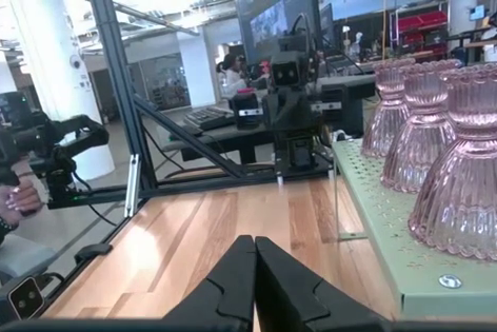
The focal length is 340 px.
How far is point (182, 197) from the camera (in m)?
0.77
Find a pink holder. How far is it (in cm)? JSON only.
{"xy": [481, 215], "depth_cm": 17.2}
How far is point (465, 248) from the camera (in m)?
0.17
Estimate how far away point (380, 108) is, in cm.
35.9
